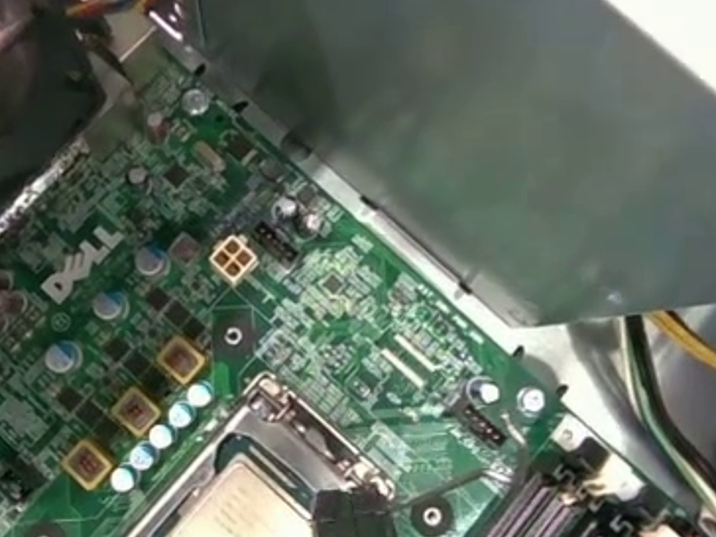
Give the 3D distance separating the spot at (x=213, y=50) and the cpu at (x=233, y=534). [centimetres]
13.8 cm.
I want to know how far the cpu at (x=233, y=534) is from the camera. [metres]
0.212 m.
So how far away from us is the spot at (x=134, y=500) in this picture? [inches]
8.5 in.
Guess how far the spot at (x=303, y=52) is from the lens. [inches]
7.1 in.
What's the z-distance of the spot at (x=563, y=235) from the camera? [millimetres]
162 mm.
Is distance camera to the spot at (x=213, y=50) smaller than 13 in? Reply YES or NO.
YES.
